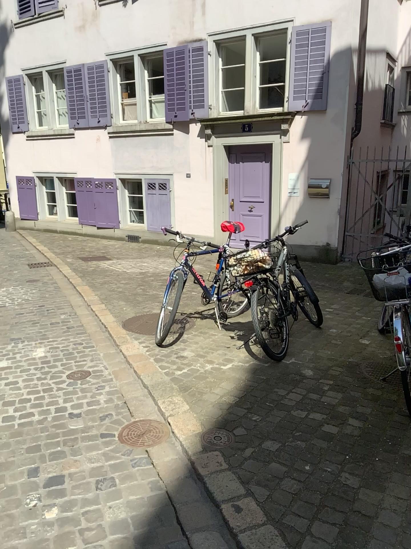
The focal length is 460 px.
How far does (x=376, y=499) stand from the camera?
6.74ft

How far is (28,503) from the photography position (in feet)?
6.82

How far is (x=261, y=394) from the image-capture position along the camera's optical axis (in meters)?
3.03

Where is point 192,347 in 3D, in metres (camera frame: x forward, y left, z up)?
(3.83, 0.11, -0.62)

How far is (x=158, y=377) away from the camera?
10.8ft

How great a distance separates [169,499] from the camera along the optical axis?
2.10 meters

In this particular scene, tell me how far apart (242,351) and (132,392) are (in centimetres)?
103

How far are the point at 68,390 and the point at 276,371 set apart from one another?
1.50 m

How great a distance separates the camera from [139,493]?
2.14 m

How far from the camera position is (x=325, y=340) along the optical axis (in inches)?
164

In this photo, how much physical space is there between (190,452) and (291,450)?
0.53m

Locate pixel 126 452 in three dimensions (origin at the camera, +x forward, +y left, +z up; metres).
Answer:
(2.46, 0.43, -0.96)

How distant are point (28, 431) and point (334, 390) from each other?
1.98m

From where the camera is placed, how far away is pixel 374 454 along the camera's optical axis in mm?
2408

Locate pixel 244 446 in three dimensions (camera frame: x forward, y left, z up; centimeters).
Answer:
(244, -20, -92)

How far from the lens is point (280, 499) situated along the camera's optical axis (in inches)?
80.0
